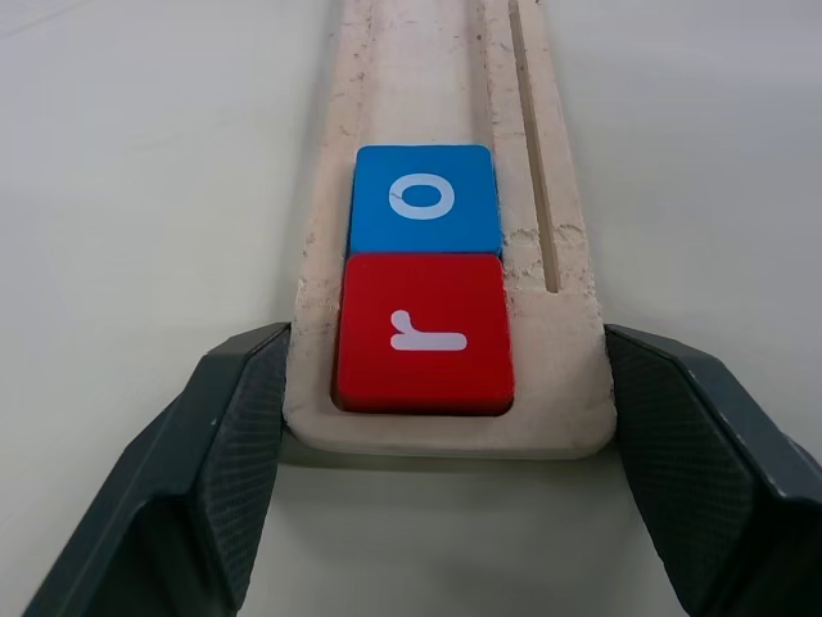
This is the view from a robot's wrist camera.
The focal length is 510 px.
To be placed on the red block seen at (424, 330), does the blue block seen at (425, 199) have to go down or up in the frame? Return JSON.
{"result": "down"}

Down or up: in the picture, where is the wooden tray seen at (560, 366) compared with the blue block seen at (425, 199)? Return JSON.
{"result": "down"}

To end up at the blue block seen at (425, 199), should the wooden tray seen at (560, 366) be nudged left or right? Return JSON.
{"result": "left"}

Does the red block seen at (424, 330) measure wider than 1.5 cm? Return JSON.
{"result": true}

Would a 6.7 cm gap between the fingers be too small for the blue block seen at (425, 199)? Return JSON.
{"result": false}

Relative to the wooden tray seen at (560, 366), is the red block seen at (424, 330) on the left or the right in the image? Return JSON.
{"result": "left"}

